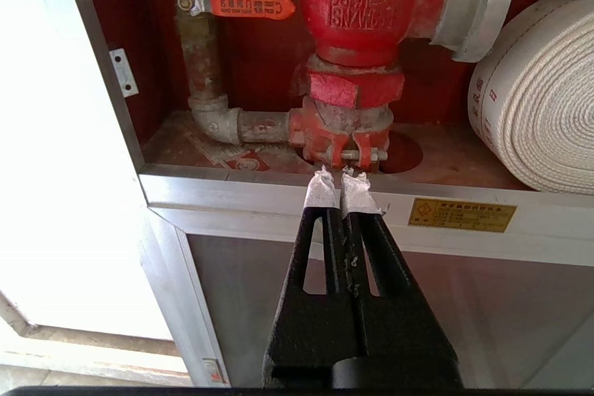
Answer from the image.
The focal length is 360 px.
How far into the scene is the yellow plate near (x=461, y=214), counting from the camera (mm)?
approximately 330 millimetres

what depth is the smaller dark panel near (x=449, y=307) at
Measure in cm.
approximately 42.5 centimetres

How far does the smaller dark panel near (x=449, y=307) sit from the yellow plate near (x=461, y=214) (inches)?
approximately 6.0 inches

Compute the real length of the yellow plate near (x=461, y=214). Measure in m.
approximately 0.093 metres

